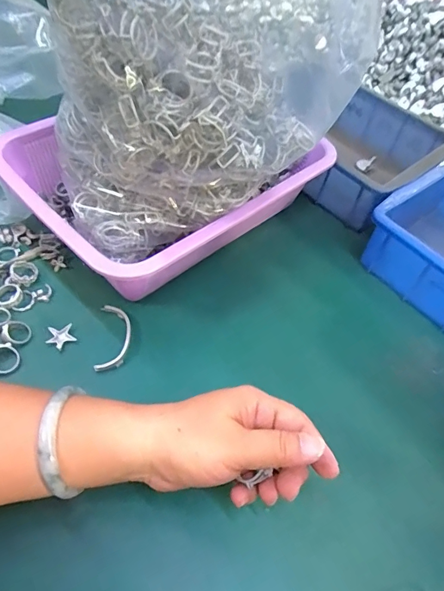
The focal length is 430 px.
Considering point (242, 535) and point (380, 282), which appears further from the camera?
point (380, 282)

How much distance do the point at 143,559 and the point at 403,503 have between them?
193mm

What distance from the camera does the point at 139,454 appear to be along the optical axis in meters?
0.25

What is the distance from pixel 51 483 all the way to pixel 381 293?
36.1 cm

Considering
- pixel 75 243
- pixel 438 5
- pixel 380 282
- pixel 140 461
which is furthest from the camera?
pixel 438 5

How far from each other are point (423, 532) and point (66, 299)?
348mm

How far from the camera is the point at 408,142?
0.57 m

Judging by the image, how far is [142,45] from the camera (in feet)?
0.88

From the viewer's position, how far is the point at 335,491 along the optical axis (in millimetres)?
321

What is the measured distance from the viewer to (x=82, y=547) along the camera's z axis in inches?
11.28

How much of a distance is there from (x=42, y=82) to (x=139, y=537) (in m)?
0.52

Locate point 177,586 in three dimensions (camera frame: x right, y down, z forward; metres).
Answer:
(-0.030, 0.194, 0.284)

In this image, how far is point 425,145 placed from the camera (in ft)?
1.83

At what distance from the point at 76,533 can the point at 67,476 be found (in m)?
0.06

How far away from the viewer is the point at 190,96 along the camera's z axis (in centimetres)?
28.6

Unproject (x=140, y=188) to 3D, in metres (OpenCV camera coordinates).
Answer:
(-0.067, -0.087, 0.350)

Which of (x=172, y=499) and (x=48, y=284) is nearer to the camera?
(x=172, y=499)

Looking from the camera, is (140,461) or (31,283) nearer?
(140,461)

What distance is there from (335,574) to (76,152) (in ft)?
1.23

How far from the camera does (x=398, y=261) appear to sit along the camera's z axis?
0.43m

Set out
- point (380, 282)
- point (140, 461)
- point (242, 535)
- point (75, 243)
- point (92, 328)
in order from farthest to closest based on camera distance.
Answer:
point (380, 282) → point (92, 328) → point (75, 243) → point (242, 535) → point (140, 461)

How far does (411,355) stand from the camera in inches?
16.11

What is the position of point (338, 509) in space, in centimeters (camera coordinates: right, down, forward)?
(8.5, 15.7, 31.3)
